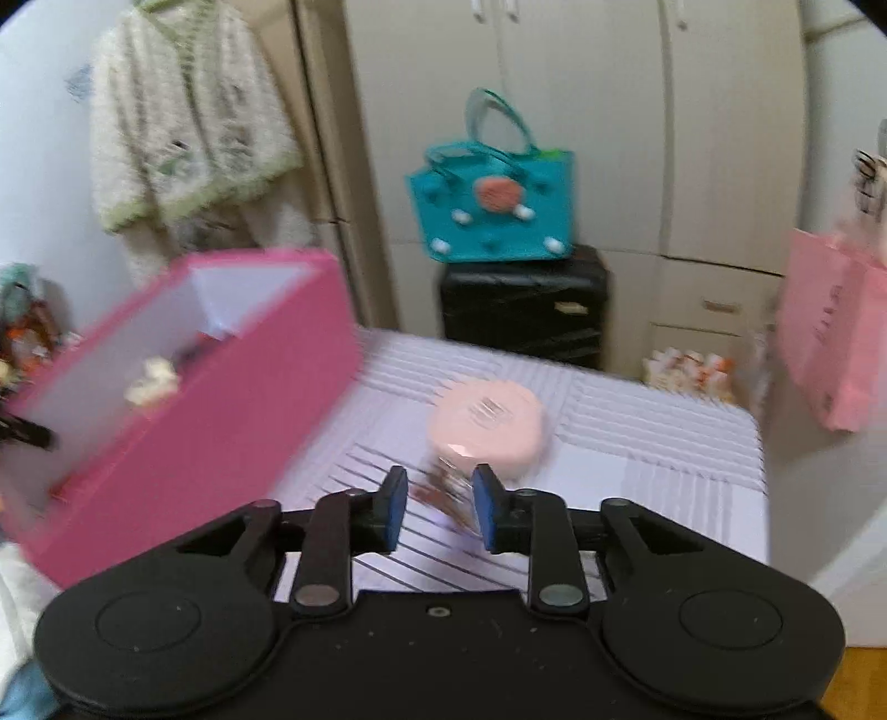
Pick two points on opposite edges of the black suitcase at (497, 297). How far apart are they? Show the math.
Real size ≈ 34.8 cm
Endpoints: (438, 291), (608, 309)
Size in pixels = √((608 − 438)² + (309 − 291)²) = 171 px
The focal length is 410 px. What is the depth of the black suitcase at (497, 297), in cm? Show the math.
Depth = focal length × real size / size in pixels = 410 × 34.8 / 171 = 83.4 cm
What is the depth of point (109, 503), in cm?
15.0
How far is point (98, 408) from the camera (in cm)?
29.1
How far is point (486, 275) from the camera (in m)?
0.796
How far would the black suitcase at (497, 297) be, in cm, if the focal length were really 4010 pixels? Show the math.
Depth = focal length × real size / size in pixels = 4010 × 34.8 / 171 = 816.1 cm
